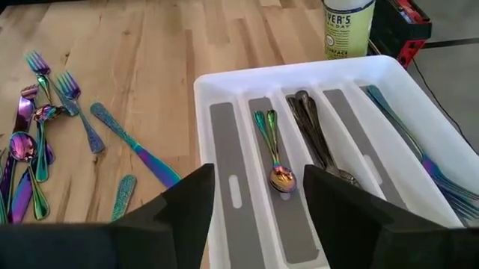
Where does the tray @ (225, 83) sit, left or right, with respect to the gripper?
Easy: left.
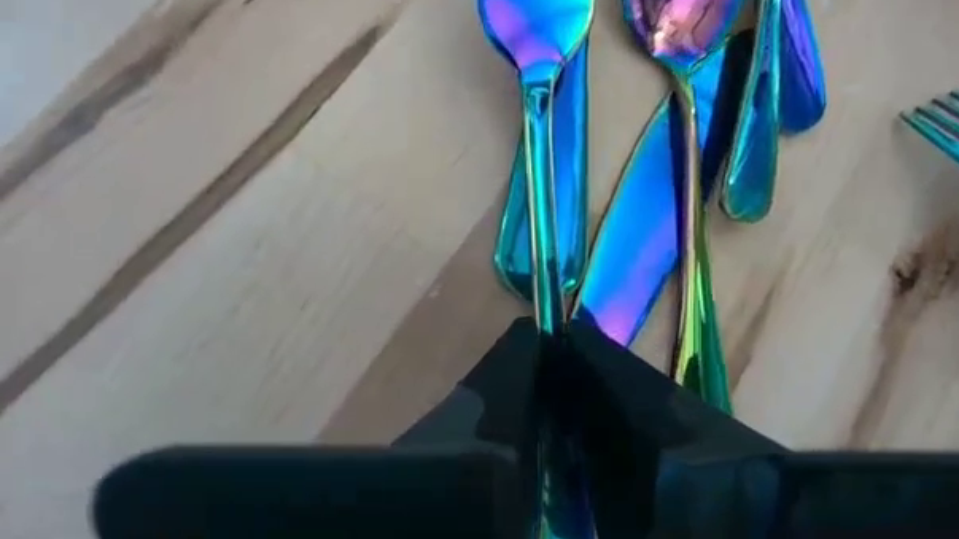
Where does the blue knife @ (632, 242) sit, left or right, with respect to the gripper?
Easy: right.
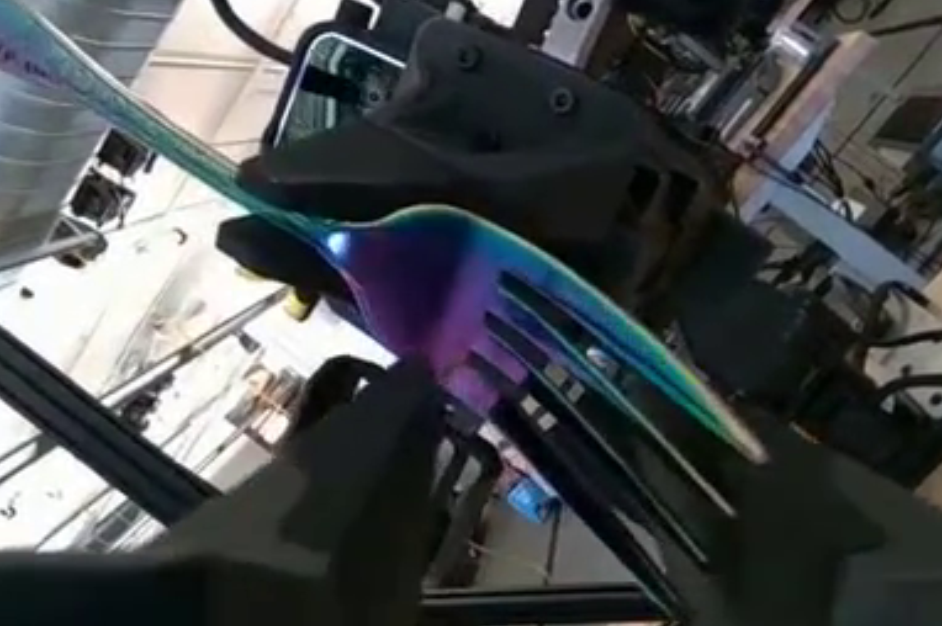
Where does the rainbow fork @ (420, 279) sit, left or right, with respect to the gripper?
Easy: left.
